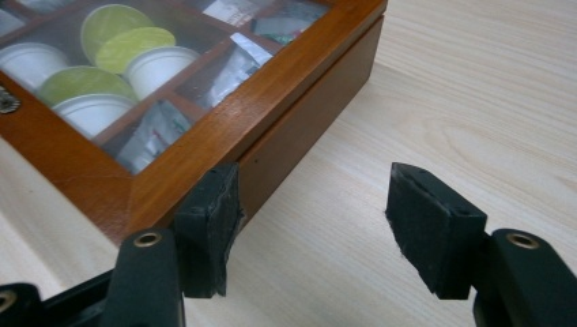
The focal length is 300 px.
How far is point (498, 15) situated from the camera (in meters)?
0.273

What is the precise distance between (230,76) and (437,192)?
5.37 inches

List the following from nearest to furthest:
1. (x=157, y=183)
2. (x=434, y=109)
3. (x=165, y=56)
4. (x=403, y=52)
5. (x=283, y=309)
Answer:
(x=157, y=183)
(x=283, y=309)
(x=165, y=56)
(x=434, y=109)
(x=403, y=52)

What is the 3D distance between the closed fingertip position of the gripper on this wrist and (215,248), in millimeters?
50

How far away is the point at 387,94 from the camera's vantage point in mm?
222

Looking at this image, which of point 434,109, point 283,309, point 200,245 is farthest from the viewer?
point 434,109

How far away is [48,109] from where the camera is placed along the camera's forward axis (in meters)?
0.136

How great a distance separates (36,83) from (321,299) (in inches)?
8.20

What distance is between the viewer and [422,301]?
0.469 feet

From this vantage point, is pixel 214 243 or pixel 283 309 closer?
pixel 214 243

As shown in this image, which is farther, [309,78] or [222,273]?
[309,78]

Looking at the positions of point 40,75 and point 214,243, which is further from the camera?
point 40,75

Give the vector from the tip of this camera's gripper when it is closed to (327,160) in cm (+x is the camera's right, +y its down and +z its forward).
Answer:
(1.6, -0.8, 7.8)

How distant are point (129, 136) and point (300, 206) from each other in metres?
0.097

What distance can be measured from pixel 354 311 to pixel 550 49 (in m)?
0.268

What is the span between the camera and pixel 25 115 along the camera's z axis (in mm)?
135

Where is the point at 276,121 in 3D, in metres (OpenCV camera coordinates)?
(-0.005, -0.020, 0.142)

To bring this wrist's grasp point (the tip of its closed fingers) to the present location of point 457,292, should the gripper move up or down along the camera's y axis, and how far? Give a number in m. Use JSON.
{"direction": "down", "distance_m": 0.024}

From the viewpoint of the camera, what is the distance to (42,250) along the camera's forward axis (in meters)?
0.165

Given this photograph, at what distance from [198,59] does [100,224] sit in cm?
10.8

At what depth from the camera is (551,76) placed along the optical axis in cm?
22.5

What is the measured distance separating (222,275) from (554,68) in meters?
0.291

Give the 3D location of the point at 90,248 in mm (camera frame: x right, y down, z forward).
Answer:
(-110, 48, 164)

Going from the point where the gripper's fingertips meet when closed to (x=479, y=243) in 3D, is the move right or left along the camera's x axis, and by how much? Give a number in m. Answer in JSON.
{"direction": "right", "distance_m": 0.034}

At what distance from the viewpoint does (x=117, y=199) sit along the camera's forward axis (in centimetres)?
10.9

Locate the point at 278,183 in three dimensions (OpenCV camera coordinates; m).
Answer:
(-0.006, 0.012, 0.177)

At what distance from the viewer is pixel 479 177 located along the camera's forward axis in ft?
0.589
